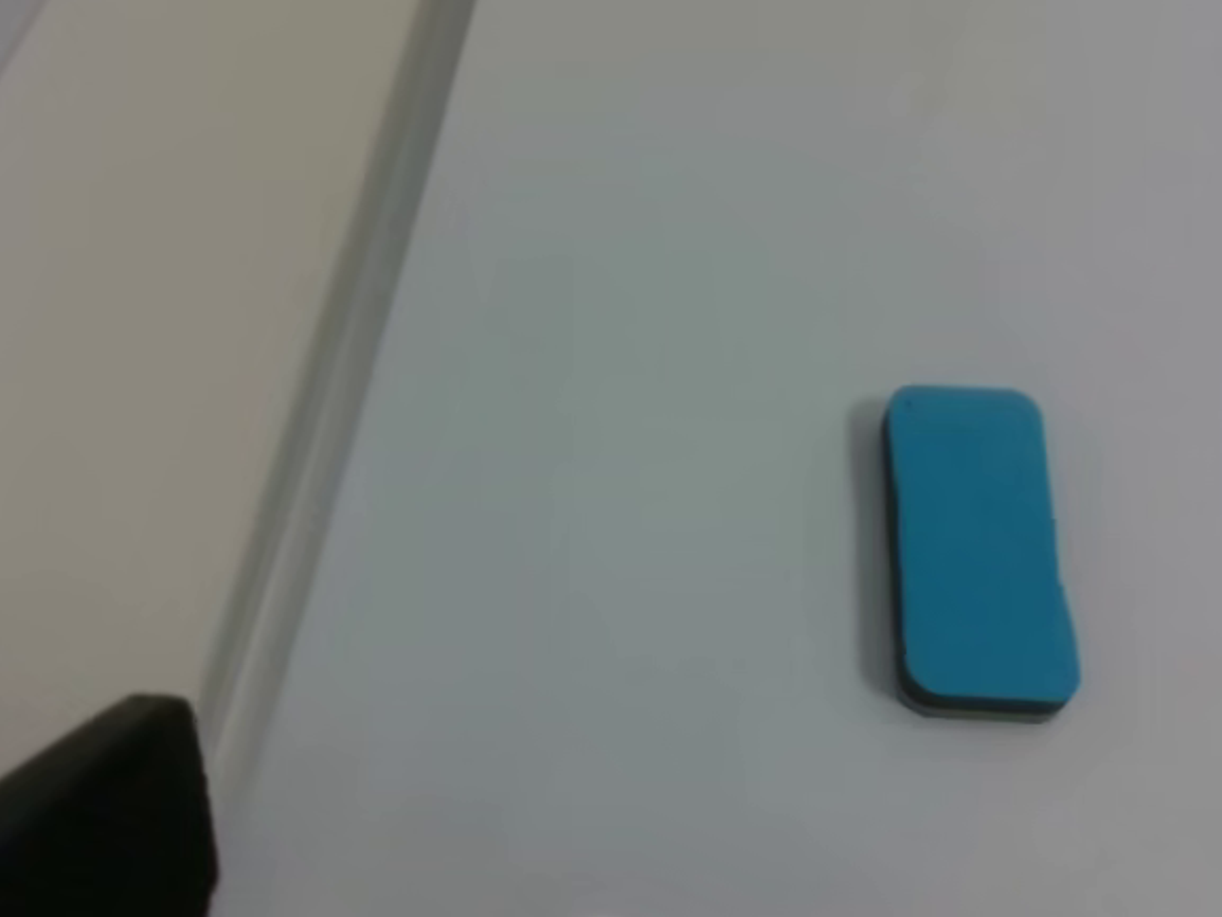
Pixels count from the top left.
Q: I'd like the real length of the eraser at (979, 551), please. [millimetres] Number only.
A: 103
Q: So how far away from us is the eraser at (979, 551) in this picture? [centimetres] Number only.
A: 37.2
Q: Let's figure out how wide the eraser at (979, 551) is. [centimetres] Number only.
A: 4.7
